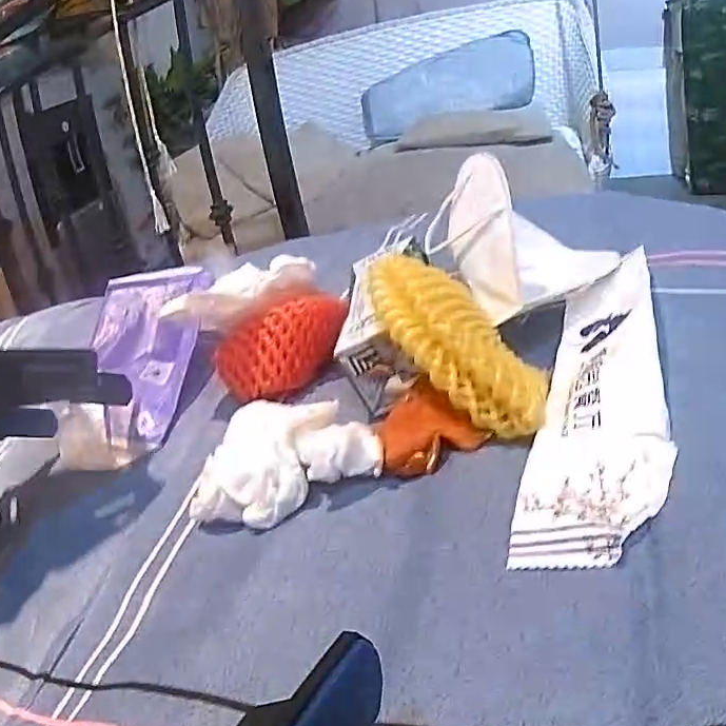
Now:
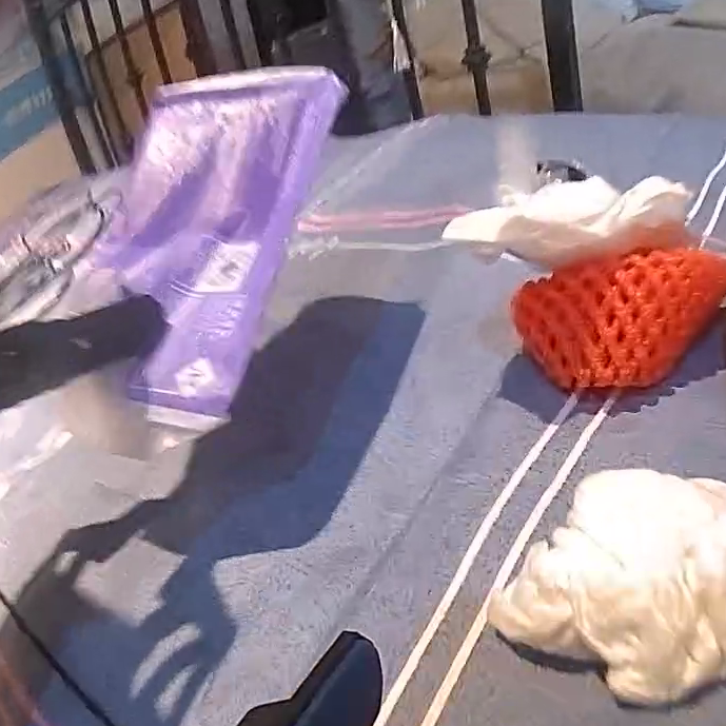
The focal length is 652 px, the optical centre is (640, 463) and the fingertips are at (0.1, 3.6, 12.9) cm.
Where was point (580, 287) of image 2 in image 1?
[245, 335]
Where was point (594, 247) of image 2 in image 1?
[251, 307]
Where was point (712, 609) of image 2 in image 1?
[288, 464]
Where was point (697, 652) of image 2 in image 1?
[281, 488]
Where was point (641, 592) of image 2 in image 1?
[252, 463]
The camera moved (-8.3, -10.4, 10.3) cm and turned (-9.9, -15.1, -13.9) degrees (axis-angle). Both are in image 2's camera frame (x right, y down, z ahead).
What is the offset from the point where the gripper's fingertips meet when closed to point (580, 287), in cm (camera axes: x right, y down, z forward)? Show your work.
In image 1: (245, 335)
Lens distortion: too large to triangulate
Estimated depth ≈ 23.0 cm
Right of the camera ≈ -2.2 cm
Down from the camera ≈ -6.4 cm
From the fingertips = (right, down, depth) − fingertips = (-2.2, -6.4, 23.0) − (0.1, 3.6, 12.9) = (-2.3, -10.0, 10.1) cm
If I closed now, would that point be between the fingertips? no
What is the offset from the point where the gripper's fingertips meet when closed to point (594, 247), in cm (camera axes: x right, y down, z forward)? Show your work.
In image 1: (251, 307)
Lens distortion: too large to triangulate
Estimated depth ≈ 21.9 cm
Right of the camera ≈ -1.6 cm
Down from the camera ≈ -7.6 cm
From the fingertips = (right, down, depth) − fingertips = (-1.6, -7.6, 21.9) − (0.1, 3.6, 12.9) = (-1.7, -11.2, 9.0) cm
If I closed now, would that point be between the fingertips? no
